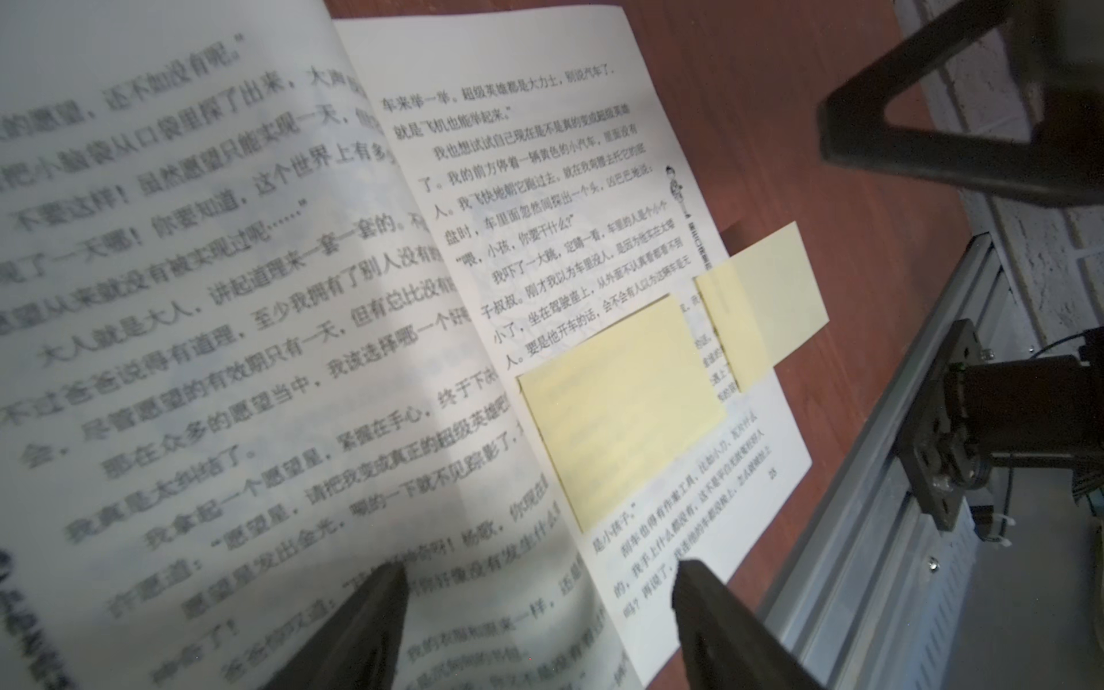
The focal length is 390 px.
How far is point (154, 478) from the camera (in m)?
0.084
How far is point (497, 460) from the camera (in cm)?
10.8
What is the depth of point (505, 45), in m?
0.142
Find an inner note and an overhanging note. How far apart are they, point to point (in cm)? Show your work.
Inner note: at (622, 406), depth ≈ 14.7 cm
Overhanging note: at (770, 298), depth ≈ 20.9 cm
Difference across the image ≈ 10.4 cm
Depth difference = 20.9 - 14.7 = 6.2 cm
Straight-line distance = sqrt(difference across the image^2 + depth difference^2) = sqrt(10.4^2 + 6.2^2) = 12.1 cm
